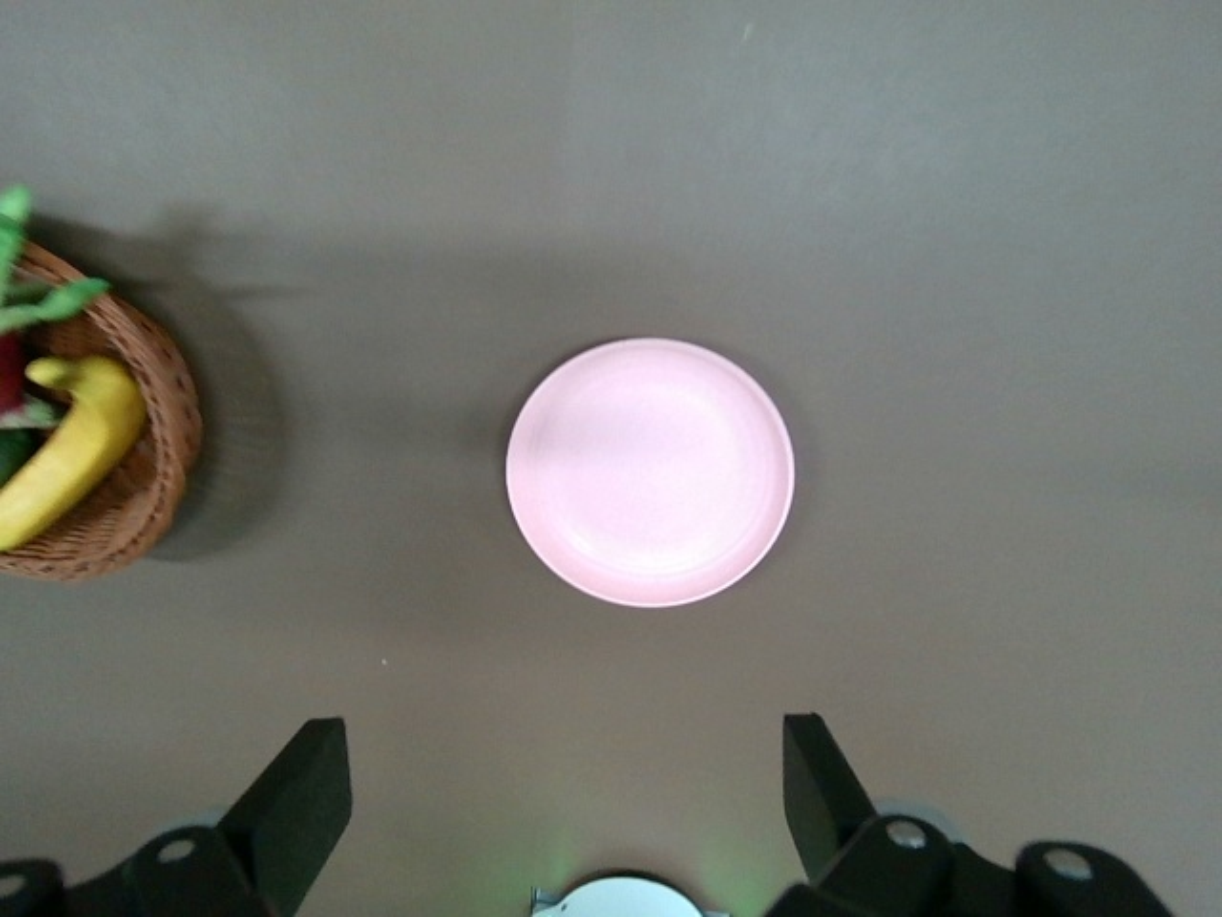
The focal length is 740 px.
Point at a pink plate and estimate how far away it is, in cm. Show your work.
Position in the image: (650, 474)
Opposite edges: (550, 373), (749, 572)
Span in the image = √((749 − 550)² + (572 − 373)²) = 281 px
Real span ≈ 19.9 cm
Distance = focal length × real span / span in the image = 740 × 19.9 / 281 = 52.4 cm
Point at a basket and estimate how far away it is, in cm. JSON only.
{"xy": [144, 411], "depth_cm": 50.0}
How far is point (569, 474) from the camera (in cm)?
52.6
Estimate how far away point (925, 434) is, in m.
0.507
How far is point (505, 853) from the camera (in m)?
0.668
